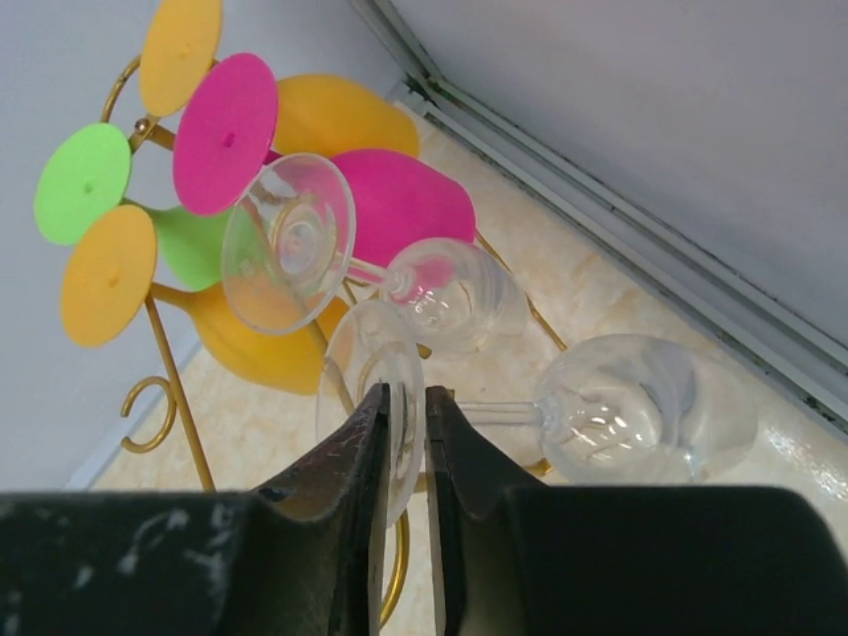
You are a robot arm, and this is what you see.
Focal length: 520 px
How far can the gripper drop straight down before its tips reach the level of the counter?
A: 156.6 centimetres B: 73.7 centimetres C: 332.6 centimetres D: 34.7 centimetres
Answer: D: 34.7 centimetres
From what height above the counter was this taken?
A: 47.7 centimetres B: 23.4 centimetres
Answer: A: 47.7 centimetres
